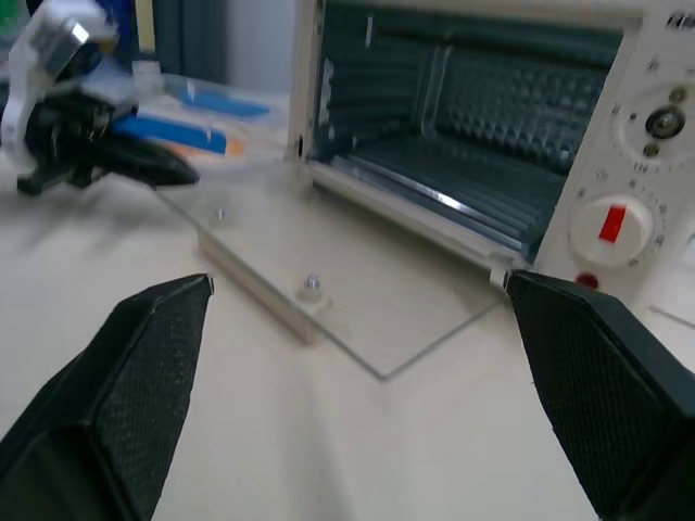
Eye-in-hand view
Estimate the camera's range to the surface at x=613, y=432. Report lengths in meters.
0.065 meters.
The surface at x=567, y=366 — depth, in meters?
0.076 meters.
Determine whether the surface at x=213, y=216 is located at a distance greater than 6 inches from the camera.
Yes.
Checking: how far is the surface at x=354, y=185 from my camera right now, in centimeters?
36.8 centimeters.
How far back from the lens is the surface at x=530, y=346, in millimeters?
91 millimeters.
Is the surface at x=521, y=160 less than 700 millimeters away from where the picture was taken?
Yes.
